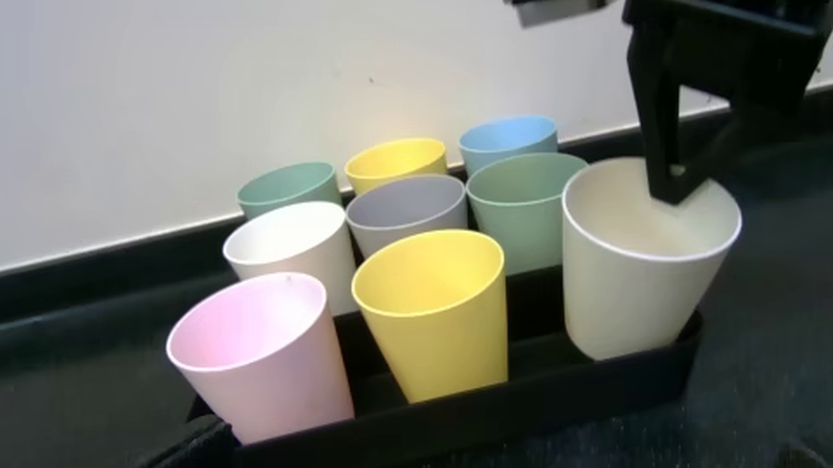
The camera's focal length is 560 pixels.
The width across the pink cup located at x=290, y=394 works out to 0.066 metres.
